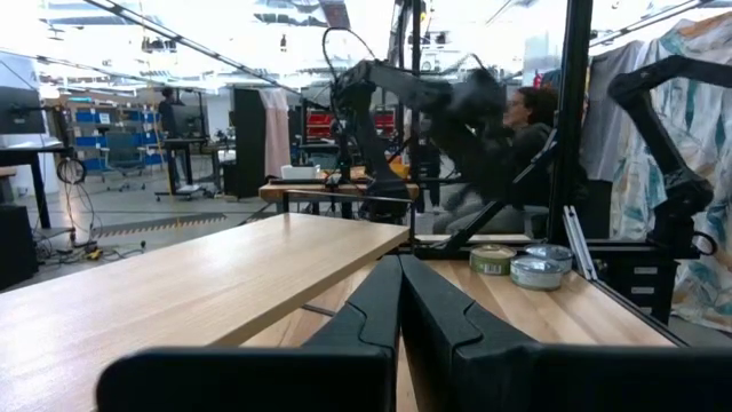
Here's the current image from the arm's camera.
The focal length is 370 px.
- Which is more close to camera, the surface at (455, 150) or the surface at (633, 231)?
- That's the surface at (455, 150).
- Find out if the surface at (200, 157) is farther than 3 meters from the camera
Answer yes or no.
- yes
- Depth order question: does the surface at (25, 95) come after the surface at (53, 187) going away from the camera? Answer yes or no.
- no
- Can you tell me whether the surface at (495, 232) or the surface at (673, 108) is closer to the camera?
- The surface at (495, 232).
